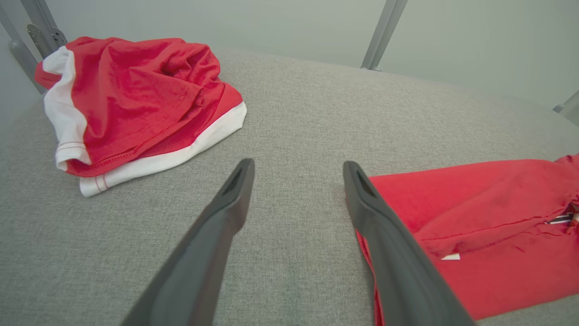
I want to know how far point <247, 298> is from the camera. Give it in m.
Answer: 0.155 m
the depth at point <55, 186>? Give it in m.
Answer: 0.179 m
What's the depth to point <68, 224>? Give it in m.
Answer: 0.162 m
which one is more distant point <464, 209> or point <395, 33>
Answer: point <395, 33>
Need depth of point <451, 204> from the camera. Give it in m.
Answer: 0.213 m
